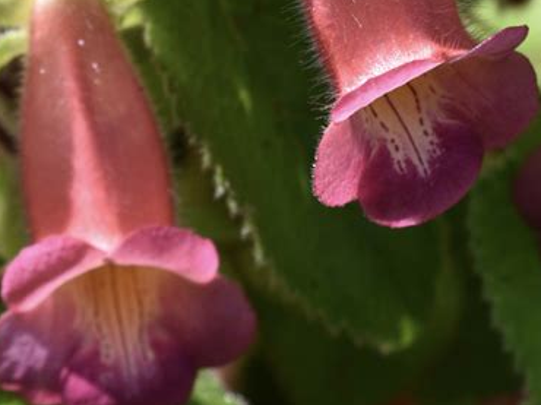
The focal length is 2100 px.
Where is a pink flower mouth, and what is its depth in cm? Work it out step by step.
Pixel: (426, 130)
Endpoints: (320, 198), (528, 63)
Size in the image = sqrt((528 - 320)**2 + (198 - 63)**2) = 248 px
Actual size ~ 1.9 cm
Depth = focal length * actual size / size in the image = 2100 * 1.9 / 248 = 16.1 cm
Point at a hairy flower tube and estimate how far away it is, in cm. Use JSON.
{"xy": [396, 15], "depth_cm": 15.4}
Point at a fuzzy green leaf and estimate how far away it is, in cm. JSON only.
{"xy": [280, 145], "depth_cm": 18.7}
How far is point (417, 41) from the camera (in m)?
0.153
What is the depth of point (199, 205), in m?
0.213
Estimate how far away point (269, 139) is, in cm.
18.6
